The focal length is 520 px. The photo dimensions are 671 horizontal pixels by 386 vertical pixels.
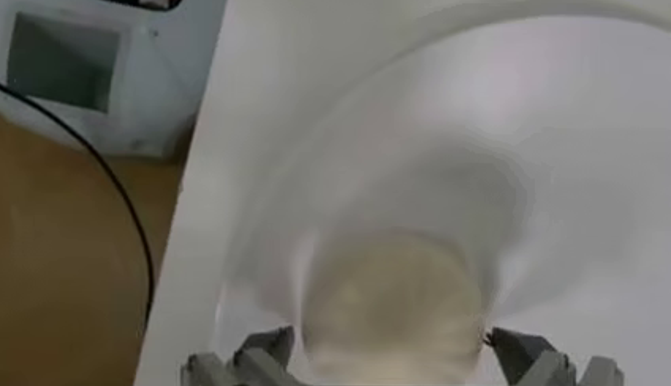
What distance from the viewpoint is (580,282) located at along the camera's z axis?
0.778 ft

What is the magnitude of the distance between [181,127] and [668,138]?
2.349 ft

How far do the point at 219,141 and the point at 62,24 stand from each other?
0.69 meters

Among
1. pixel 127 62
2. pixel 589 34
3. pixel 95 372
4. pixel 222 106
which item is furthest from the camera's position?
pixel 95 372

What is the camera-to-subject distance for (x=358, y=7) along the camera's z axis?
0.863ft

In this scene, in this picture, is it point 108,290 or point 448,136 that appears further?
point 108,290

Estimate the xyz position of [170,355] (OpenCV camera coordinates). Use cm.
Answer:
(-7.8, 7.7, 24.9)

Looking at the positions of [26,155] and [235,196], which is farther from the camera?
[26,155]

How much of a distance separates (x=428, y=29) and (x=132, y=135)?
0.67 meters

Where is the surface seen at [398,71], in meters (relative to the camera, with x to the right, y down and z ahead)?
(0.028, -0.054, 0.233)

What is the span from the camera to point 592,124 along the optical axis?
9.27 inches

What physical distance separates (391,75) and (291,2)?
71 millimetres

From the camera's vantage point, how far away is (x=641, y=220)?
9.27 inches

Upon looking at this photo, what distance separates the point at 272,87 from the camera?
0.26 m

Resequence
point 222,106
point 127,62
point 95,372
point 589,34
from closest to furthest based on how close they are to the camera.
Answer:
point 589,34, point 222,106, point 127,62, point 95,372

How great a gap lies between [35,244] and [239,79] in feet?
3.10

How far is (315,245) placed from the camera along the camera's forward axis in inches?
9.39

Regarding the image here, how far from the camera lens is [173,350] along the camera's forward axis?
24.9 cm

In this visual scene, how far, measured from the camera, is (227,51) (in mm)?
265

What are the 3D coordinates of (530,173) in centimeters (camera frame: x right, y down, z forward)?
(9.3, -0.9, 24.1)

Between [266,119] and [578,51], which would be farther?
[266,119]

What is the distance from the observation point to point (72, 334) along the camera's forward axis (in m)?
1.00

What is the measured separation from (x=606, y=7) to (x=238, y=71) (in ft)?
0.61
